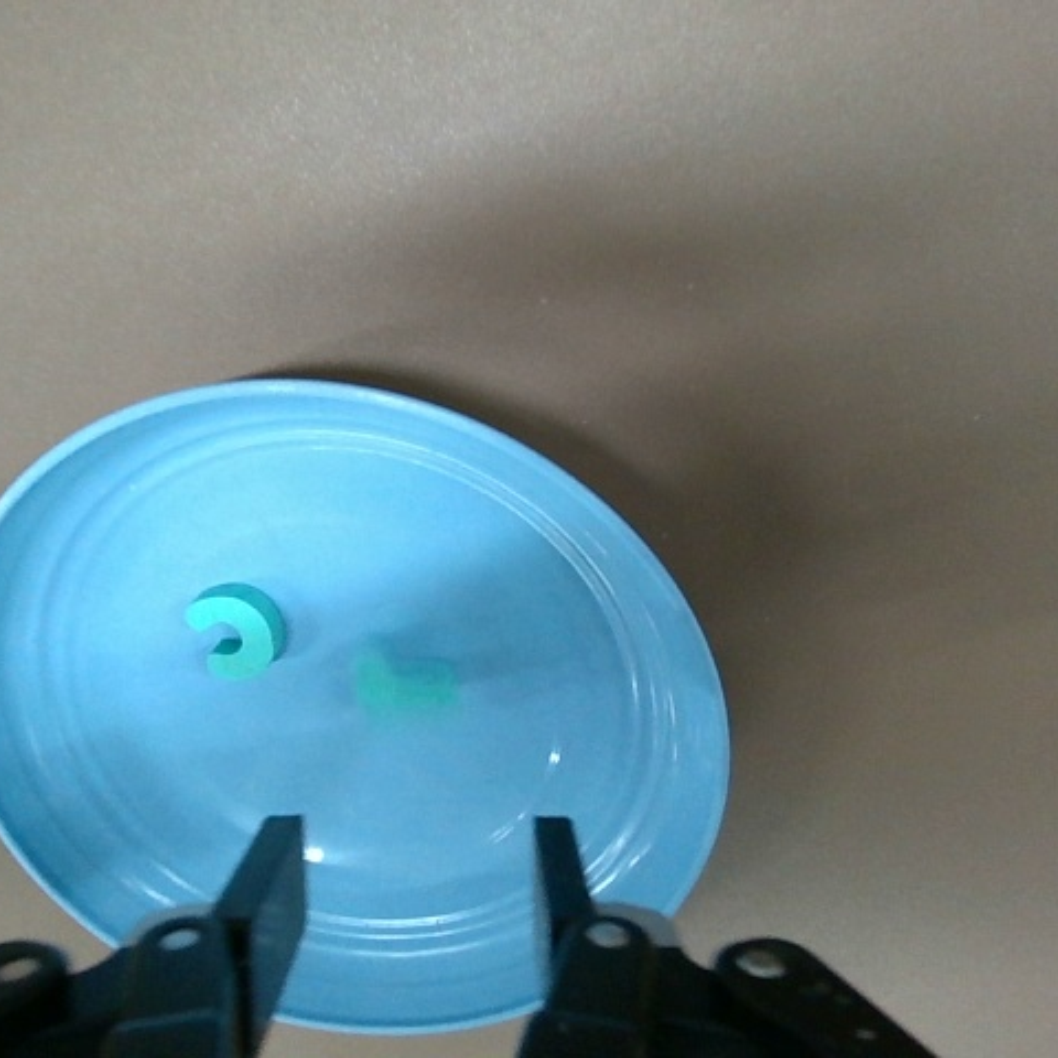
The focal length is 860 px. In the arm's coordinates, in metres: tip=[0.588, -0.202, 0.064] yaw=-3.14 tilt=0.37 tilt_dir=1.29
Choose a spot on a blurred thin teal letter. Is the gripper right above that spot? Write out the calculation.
Blurred thin teal letter: pixel (402, 686)
Going straight down, the gripper lands at: (455, 675)
Error right in the image ≈ -0.014 m
Error up in the image ≈ -0.004 m
Image right, in the arm's axes = (cos(yaw), sin(yaw)) = (cos(-3.14), sin(-3.14)) = (-1.000, -0.002)
Image up, in the arm's axes = (-sin(yaw), cos(yaw)) = (0.002, -1.000)
Move = error right · image right + error up · image up = -0.014 · (-1.000, -0.002) + (-0.004) · (0.002, -1.000) = (0.014, 0.004) m
New position = tip + move = (0.588, -0.202) + (0.014, 0.004) = (0.602, -0.198) m
Distance to move = √(0.014² + 0.004²) = 0.015 m
Lined up (within 0.02 m)? 0.015 < 0.02, so yes
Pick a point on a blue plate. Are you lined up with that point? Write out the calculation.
Blue plate: pixel (47, 574)
Going straight down, the gripper lands at: (455, 675)
Error right in the image ≈ -0.100 m
Error up in the image ≈ 0.030 m
Image right, in the arm's axes = (cos(yaw), sin(yaw)) = (cos(-3.14), sin(-3.14)) = (-1.000, -0.002)
Image up, in the arm's axes = (-sin(yaw), cos(yaw)) = (0.002, -1.000)
Move = error right · image right + error up · image up = -0.100 · (-1.000, -0.002) + 0.030 · (0.002, -1.000) = (0.100, -0.030) m
New position = tip + move = (0.588, -0.202) + (0.100, -0.030) = (0.688, -0.232) m
Distance to move = √(0.100² + (-0.030)²) = 0.104 m
Lined up (within 0.02 m)? 0.104 ≥ 0.02, so no
